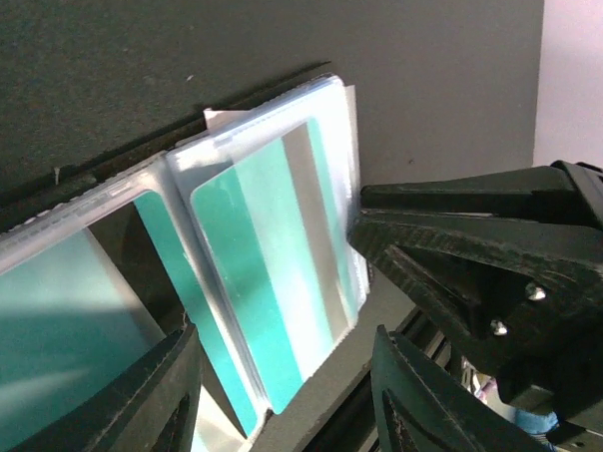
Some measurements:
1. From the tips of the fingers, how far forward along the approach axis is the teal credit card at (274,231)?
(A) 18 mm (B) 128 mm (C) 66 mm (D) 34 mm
D
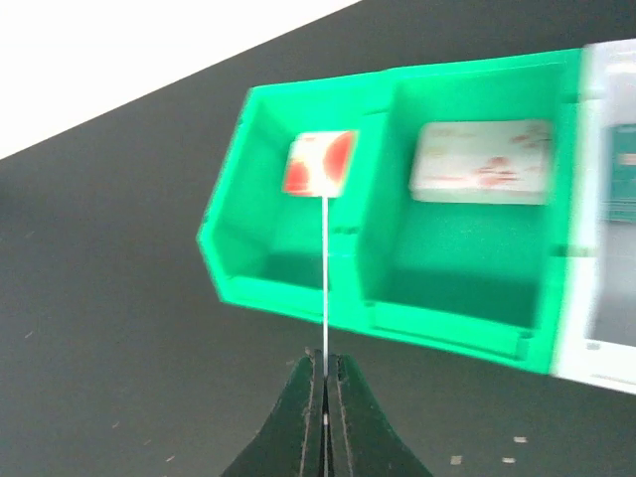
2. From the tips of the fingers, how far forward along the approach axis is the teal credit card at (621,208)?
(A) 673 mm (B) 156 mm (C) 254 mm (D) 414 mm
B
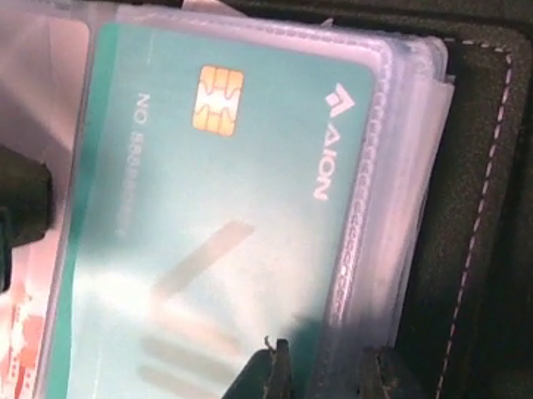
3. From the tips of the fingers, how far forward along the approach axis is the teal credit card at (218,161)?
19 mm
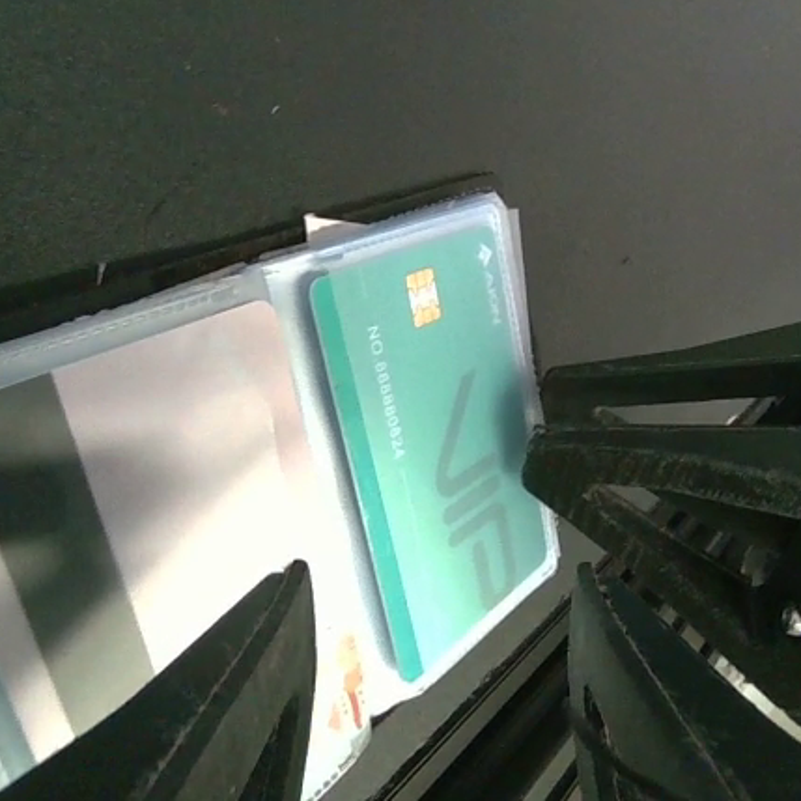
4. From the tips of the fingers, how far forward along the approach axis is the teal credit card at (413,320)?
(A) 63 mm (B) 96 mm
A
